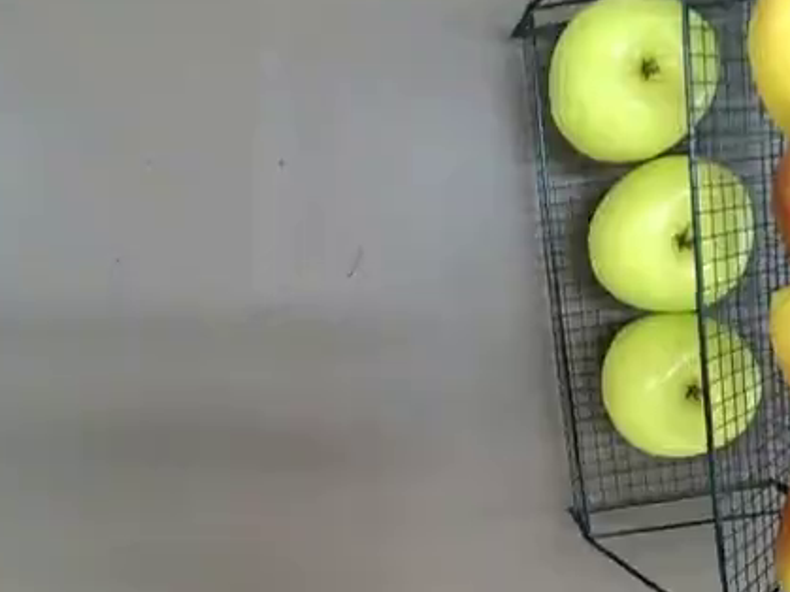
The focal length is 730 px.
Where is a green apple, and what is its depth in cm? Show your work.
Pixel: (657, 396)
Endpoints: (602, 386), (760, 386)
Span in the image = 760 - 602 = 158 px
Actual span: about 11.0 cm
Depth = focal length * actual span / span in the image = 730 * 11.0 / 158 = 50.8 cm
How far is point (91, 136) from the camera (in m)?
0.56
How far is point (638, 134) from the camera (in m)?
0.48
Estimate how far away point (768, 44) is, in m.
0.37
